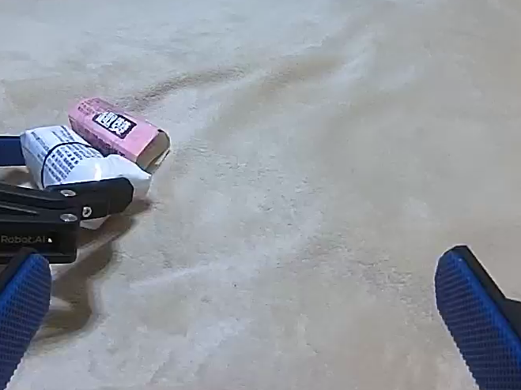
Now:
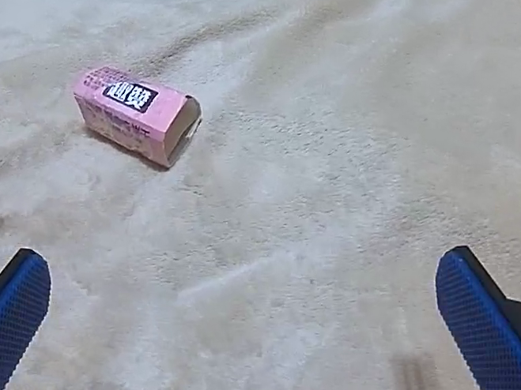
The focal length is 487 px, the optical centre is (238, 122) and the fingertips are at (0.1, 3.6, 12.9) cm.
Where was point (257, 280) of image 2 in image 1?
[194, 281]
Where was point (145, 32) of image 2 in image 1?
[135, 73]
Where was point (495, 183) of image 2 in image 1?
[402, 228]
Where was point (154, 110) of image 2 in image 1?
[131, 138]
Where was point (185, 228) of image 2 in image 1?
[143, 235]
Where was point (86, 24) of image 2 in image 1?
[87, 59]
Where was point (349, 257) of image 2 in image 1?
[268, 271]
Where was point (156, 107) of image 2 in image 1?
[133, 135]
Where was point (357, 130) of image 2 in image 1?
[293, 173]
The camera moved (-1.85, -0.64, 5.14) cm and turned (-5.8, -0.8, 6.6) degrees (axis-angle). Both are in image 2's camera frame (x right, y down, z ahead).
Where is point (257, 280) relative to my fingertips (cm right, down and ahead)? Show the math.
Same point in image 1: (194, 281)
Lens distortion: small
Corrected for the turn = (194, 281) rotated by (5.8, 0.8, -6.6) degrees = (217, 231)
Shift in y = 231 − 280 = -49 px
Pixels from centre = 231 − 122 = 109 px
Depth = (focal length × move down − pixels from centre × move ahead) / shift = (487 × (-0.64) − 109 × 5.14) / (-49) = (-311.68 − 560.26) / (-49) = -871.94 / (-49) = 17.8 cm
Right of the camera ≈ 0.7 cm
Down from the camera ≈ 6.0 cm
Offset = (right, down, depth) − fingertips = (0.7, 6.0, 17.8) − (0.1, 3.6, 12.9) = (0.6, 2.4, 4.9) cm
Between the fingers? no
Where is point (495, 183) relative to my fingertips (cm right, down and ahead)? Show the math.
Same point in image 1: (402, 228)
Lens distortion: too large to triangulate
Depth by eye ≈ 18.9 cm
Right of the camera ≈ 11.1 cm
Down from the camera ≈ 2.6 cm
Offset = (right, down, depth) − fingertips = (11.1, 2.6, 18.9) − (0.1, 3.6, 12.9) = (11.0, -1.0, 6.0) cm
Between the fingers? no
